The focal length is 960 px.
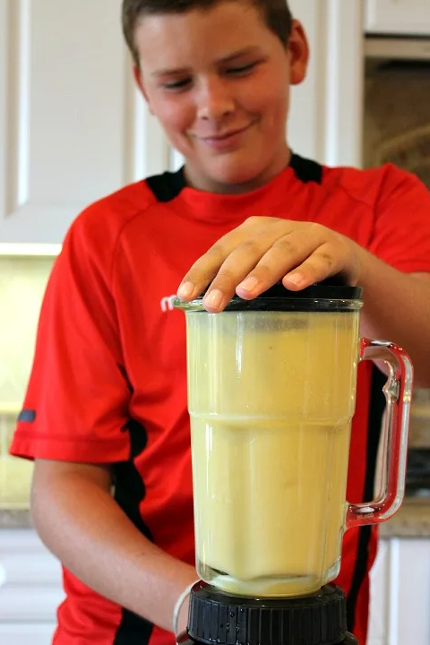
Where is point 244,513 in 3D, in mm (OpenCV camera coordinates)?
(17, 114, 572)

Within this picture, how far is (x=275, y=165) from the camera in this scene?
1130mm

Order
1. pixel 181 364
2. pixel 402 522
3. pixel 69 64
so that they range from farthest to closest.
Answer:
pixel 69 64
pixel 402 522
pixel 181 364

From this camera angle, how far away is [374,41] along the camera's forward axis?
2033 millimetres

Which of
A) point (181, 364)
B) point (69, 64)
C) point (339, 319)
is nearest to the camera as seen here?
point (339, 319)

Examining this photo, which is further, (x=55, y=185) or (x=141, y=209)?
(x=55, y=185)

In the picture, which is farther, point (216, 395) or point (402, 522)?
point (402, 522)

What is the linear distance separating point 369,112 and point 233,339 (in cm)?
187

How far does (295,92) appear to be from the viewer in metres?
1.99

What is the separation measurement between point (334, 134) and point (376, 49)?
209 millimetres

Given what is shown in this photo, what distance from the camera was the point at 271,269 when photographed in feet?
1.76

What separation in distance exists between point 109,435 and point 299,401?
0.51 m

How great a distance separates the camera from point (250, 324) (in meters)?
0.54

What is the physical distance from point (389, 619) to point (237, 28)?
3.68 ft

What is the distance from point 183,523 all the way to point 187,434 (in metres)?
0.10

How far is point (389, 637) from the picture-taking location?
1.68 metres

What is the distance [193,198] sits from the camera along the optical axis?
3.64 feet

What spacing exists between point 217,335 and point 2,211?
5.01 feet

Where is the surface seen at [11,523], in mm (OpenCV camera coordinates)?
(-358, 353, 1685)

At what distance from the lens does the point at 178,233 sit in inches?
43.0

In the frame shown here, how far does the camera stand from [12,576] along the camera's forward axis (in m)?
1.71

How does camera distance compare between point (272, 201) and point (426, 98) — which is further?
point (426, 98)

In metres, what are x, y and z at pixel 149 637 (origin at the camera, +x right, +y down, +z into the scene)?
(-0.07, 0.34, 1.02)
